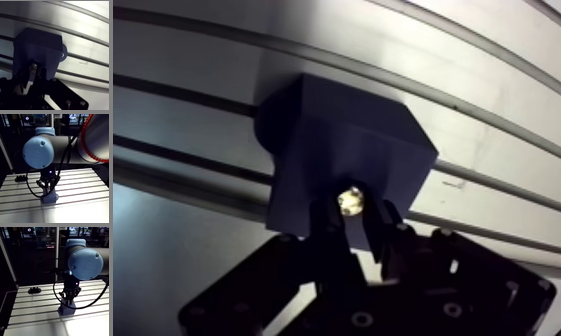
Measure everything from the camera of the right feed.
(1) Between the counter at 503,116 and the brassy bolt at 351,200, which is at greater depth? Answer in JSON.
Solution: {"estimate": "counter"}
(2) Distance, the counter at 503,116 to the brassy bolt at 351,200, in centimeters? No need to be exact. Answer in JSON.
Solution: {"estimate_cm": 15}
